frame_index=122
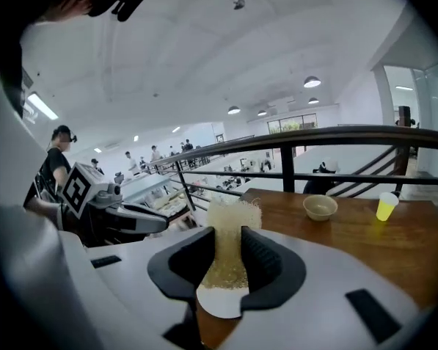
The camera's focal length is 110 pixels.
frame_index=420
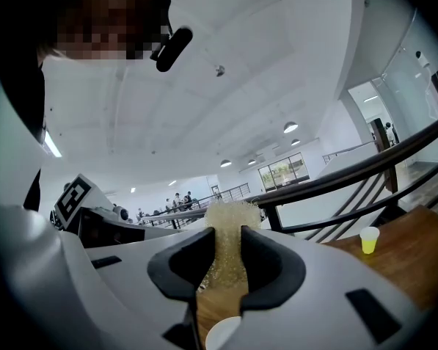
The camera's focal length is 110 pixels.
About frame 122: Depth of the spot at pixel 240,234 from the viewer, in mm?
101 millimeters

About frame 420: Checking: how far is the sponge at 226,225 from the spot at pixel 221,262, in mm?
42 millimeters

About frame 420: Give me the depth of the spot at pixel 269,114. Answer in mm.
3949 millimeters

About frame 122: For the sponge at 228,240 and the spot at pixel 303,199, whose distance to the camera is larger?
the spot at pixel 303,199

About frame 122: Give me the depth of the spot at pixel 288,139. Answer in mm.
464 millimeters

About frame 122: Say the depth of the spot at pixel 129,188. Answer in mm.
1606 millimeters

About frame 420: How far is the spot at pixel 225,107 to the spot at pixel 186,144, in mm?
2233 millimeters

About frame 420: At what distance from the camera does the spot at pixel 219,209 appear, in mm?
113 millimeters

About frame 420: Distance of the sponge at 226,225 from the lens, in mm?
105 millimeters

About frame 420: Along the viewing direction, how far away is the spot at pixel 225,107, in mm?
3386 millimeters

